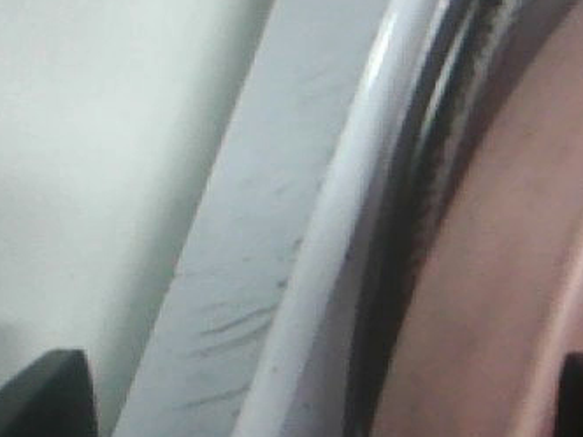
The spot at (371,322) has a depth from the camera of 5 inches.
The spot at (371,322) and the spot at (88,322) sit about 2 inches from each other.
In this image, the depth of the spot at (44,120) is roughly 6 inches.
